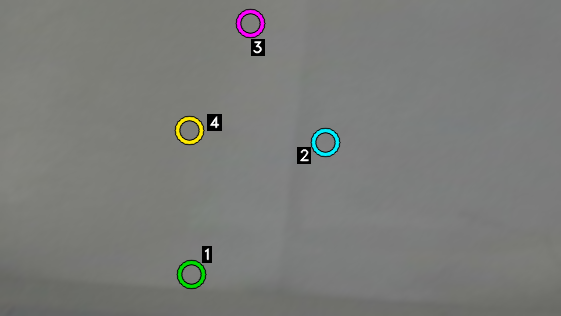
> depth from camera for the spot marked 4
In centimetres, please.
About 53.9 cm
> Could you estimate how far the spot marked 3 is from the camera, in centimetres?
About 51.1 cm
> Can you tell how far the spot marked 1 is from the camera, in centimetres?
About 57.7 cm
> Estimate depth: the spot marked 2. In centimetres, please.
About 53.6 cm
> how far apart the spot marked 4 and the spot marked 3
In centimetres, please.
About 7.4 cm
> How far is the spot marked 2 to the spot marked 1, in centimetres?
About 12.2 cm
